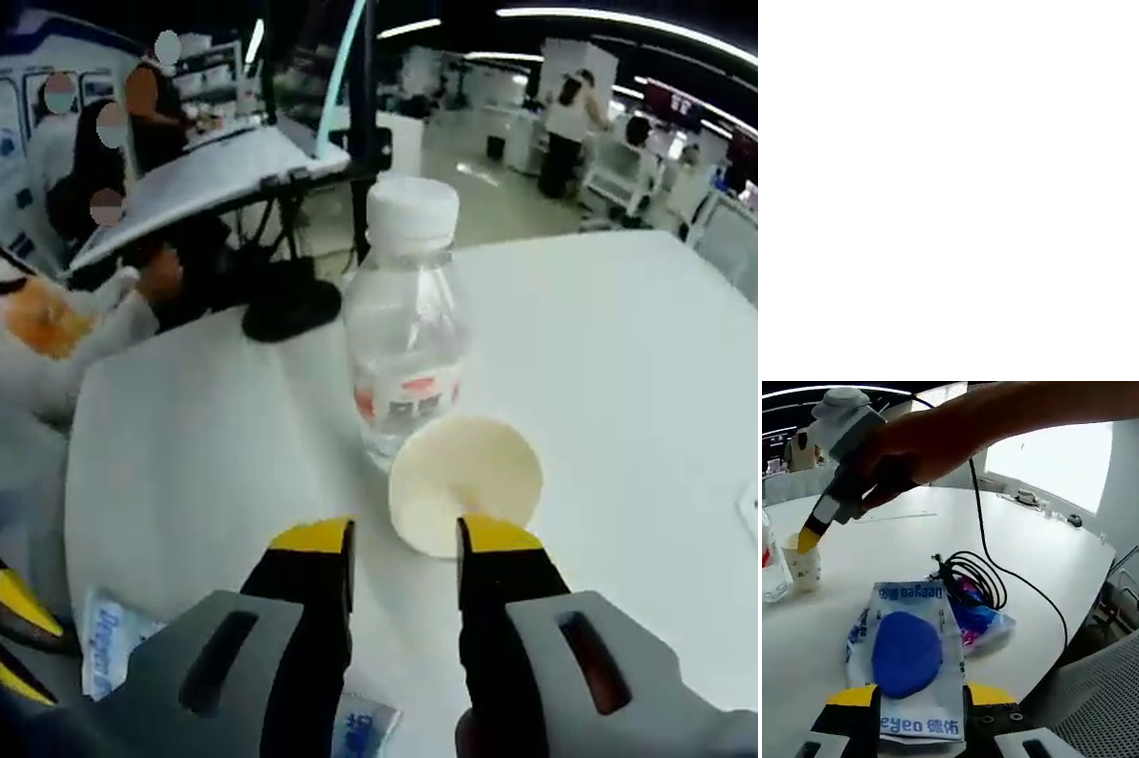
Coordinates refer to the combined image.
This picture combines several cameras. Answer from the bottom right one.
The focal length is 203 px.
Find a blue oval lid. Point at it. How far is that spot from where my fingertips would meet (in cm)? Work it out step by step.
Where the fingertips would meet: pixel (918, 676), depth ≈ 12.4 cm
Blue oval lid: pixel (907, 654), depth ≈ 21.0 cm
Forward = object depth − fingertip depth = 21.0 − 12.4 = 8.6 cm
Right of the fingertips ≈ -1.3 cm
Down from the fingertips ≈ 0.9 cm
Straight-line distance = √(forward² + right² + down²) = √(8.6² + (-1.3)² + 0.9²) = 8.7 cm
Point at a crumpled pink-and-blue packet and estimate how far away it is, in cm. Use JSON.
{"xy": [985, 624], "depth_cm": 23.5}
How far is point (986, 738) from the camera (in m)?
0.063
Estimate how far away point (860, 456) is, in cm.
14.8
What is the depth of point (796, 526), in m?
0.503
